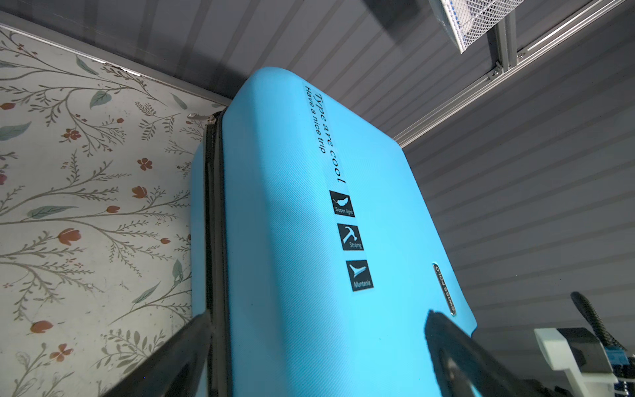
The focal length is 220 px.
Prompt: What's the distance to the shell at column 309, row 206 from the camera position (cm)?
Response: 16.0

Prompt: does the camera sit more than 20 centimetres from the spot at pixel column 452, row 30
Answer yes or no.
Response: yes

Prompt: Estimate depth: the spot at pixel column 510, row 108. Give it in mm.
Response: 637

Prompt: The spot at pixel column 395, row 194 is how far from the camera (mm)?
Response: 270

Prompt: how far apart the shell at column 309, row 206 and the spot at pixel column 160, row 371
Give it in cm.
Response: 11.1

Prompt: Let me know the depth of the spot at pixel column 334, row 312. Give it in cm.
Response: 13.5

